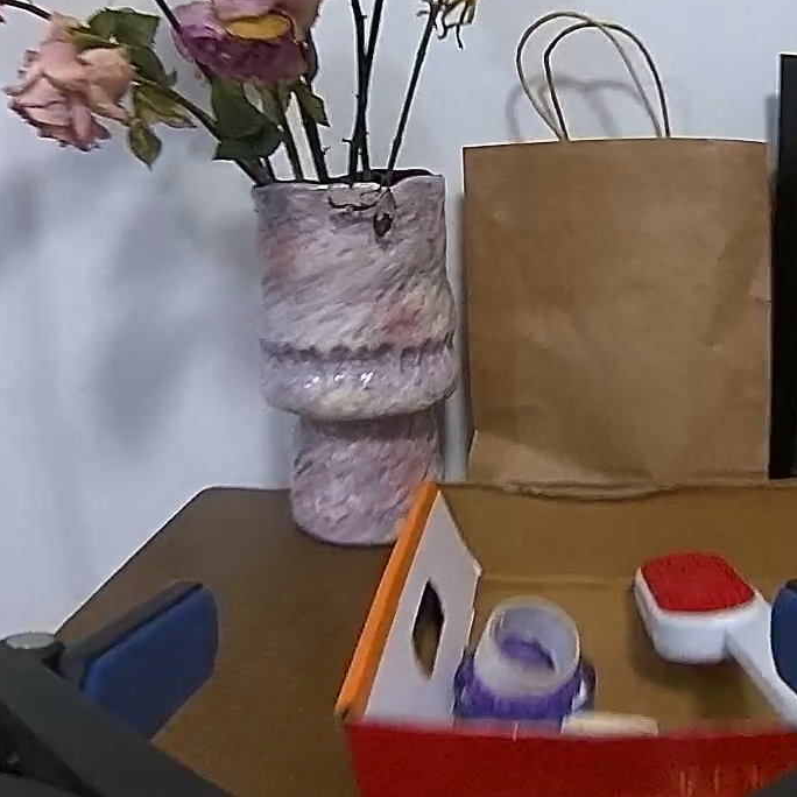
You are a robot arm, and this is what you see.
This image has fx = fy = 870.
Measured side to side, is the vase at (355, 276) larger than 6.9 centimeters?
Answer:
Yes
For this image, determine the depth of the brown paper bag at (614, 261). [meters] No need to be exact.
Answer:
About 0.56 meters
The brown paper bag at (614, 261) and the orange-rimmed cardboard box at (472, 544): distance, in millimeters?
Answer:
About 203 millimeters
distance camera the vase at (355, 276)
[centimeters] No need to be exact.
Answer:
About 52 centimeters
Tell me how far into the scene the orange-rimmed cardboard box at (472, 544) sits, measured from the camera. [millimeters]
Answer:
About 516 millimeters
